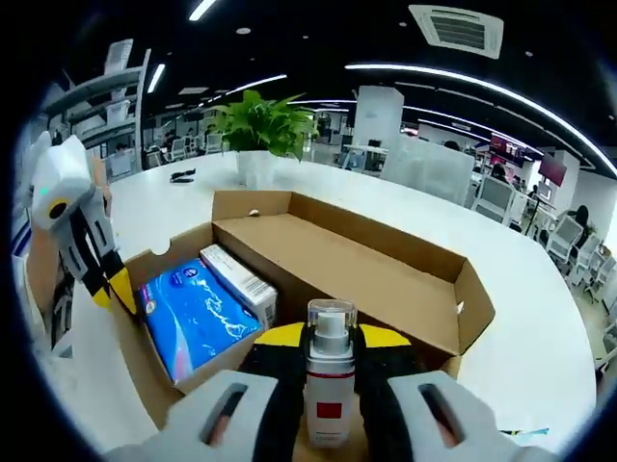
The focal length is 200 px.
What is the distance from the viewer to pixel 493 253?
372 millimetres
